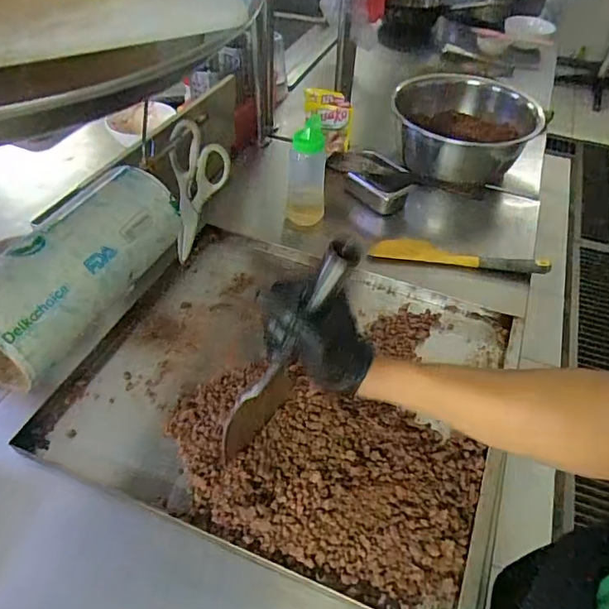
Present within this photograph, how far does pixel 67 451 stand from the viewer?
27.30 inches

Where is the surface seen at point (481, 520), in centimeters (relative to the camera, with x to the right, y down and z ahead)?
(22.0, 26.9, 62.1)

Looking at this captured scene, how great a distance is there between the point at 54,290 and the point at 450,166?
3.346ft

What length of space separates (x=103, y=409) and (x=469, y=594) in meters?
0.545

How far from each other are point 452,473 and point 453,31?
1864 mm

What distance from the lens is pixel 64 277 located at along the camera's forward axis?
409mm

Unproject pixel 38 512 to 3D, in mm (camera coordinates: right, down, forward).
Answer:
(-342, 268, 645)

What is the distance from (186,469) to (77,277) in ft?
1.154

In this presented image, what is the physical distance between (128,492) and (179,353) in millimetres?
238

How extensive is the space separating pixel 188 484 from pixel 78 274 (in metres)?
0.353

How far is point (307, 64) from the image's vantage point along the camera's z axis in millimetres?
1694

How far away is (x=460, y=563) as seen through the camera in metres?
0.582

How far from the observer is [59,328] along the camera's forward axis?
1.309 feet

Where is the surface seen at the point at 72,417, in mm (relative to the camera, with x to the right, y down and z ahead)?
(-338, 165, 734)

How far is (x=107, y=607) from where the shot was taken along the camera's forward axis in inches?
22.31

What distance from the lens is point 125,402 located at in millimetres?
756

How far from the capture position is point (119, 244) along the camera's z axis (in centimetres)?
45.8

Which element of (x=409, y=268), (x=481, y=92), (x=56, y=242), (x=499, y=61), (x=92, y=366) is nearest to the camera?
(x=56, y=242)

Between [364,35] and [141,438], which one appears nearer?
[141,438]

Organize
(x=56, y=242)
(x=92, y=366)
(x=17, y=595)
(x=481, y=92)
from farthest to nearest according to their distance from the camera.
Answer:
(x=481, y=92) → (x=92, y=366) → (x=17, y=595) → (x=56, y=242)

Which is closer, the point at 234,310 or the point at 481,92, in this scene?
the point at 234,310

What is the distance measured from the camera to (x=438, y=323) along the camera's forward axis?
0.858 metres

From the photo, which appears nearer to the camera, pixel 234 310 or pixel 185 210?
pixel 185 210
